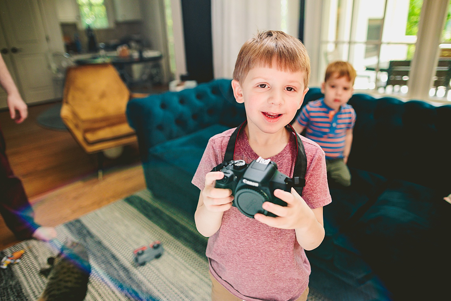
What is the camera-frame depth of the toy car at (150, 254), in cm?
137.8
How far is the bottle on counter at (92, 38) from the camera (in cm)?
375.4
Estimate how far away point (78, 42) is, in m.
3.061
